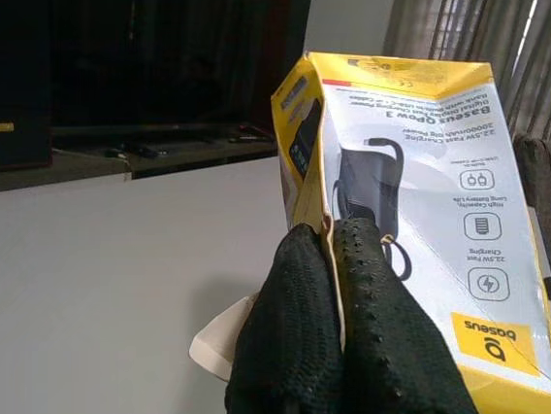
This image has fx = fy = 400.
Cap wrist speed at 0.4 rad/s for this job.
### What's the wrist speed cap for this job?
The wrist speed is capped at 0.4 rad/s.

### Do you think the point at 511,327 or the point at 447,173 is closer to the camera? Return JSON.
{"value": "point at 511,327"}

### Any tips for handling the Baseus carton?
Grip it lightly, since it's thin cardboard and could crush or crease.

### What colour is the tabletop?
White or light grey

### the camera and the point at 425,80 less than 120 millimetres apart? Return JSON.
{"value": false}

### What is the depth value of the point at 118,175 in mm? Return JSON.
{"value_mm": 1201}

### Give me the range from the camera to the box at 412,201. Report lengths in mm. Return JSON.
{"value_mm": 138}

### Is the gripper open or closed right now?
Closed, pinching the carton's edge

